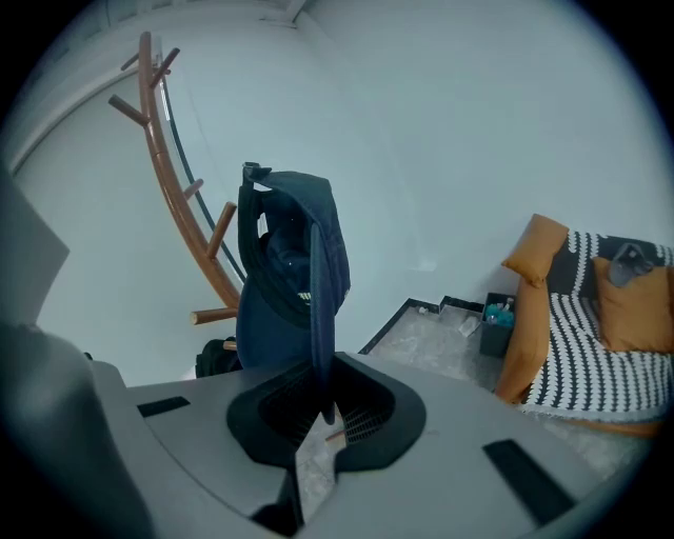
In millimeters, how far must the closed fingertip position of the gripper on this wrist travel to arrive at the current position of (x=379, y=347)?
1139

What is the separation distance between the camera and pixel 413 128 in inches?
27.46

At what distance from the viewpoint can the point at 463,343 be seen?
0.805 meters

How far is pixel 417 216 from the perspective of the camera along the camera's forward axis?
3.135 ft

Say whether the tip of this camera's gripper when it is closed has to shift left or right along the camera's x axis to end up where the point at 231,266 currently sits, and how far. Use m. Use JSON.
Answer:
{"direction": "left", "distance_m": 0.550}

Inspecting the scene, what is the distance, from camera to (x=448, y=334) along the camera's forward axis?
0.921 meters

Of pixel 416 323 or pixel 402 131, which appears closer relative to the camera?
pixel 402 131

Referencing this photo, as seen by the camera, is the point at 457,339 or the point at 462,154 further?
the point at 457,339

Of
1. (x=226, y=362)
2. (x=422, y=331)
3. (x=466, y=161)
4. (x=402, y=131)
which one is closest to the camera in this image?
(x=226, y=362)

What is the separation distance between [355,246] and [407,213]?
1.609 feet

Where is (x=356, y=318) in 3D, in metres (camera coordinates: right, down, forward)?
(0.115, 0.305, 0.957)

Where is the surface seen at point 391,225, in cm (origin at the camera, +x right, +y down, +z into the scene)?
(36.0, -29.5, 102.3)

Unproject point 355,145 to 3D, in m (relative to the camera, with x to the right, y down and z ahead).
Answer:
(0.101, -0.715, 0.779)

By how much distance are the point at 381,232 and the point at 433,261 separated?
1.470 ft

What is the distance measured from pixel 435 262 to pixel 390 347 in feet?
2.266

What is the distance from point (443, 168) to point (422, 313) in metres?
1.039

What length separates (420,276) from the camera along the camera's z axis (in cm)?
114.6

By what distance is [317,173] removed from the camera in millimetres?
706

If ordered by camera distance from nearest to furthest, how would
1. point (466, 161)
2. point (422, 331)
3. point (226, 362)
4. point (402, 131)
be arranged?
point (226, 362) → point (466, 161) → point (402, 131) → point (422, 331)

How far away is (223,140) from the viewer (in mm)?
451

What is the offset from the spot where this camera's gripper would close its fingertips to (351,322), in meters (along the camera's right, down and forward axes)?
(0.088, 0.272, 0.831)

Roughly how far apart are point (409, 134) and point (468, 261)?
88.5cm

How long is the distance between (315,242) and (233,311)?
0.762ft

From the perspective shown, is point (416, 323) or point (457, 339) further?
point (416, 323)

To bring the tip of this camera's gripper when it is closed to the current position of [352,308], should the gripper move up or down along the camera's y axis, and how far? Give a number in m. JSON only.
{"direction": "down", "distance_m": 0.183}

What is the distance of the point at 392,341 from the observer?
1071 mm

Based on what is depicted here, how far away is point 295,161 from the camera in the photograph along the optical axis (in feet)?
2.095
